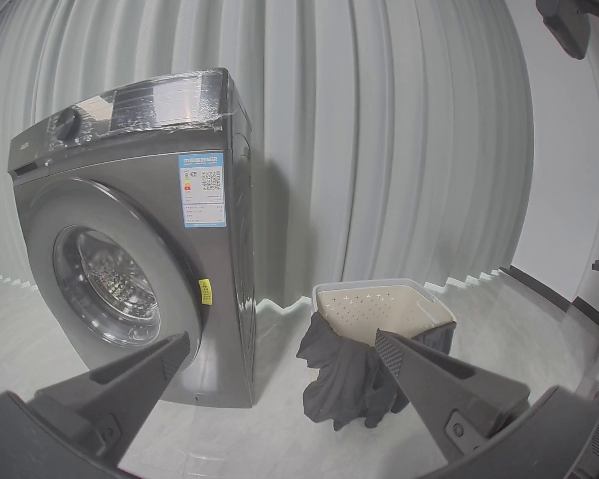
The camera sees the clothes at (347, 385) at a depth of 14.5 inches.
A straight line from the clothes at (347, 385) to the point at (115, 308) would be 24.3 inches long.
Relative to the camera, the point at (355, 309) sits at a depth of 26.2 inches.
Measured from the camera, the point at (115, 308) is 15.5 inches away.
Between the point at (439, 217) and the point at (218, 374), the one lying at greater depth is the point at (439, 217).
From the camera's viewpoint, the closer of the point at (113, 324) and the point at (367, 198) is the point at (113, 324).
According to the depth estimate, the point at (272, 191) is 32.8 inches from the camera.
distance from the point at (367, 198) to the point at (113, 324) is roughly 41.4 inches
